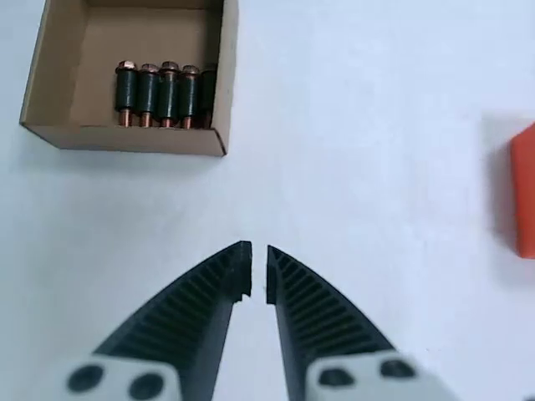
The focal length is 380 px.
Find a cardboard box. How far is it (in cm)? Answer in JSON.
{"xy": [86, 35], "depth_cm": 35.2}
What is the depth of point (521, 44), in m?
0.33
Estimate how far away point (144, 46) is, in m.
0.35
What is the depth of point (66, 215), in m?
0.30
